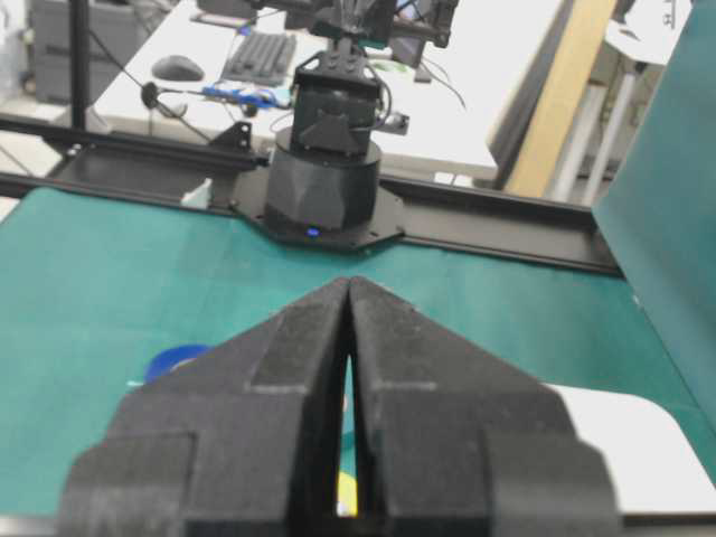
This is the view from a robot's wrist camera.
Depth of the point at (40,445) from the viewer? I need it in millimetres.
Roughly 492 millimetres
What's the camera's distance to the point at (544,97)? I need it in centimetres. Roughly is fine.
Roughly 252 centimetres
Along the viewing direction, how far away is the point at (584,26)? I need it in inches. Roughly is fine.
Roughly 95 inches
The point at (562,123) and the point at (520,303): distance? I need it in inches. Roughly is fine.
Roughly 77 inches
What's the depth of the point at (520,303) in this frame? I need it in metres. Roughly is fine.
Roughly 0.78 metres
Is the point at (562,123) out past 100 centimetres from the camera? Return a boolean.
True
